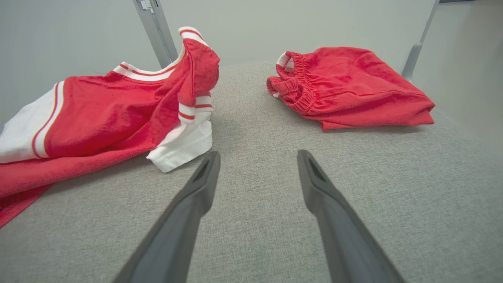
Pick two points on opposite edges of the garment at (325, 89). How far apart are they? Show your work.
Physical size ≈ 19.0 cm
Edge pixels: (270, 93), (411, 83)
Apparent size = √((411 - 270)² + (93 - 83)²) = 141 px
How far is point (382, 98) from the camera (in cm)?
22.1
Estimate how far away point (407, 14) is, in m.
0.684
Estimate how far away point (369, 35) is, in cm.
71.9
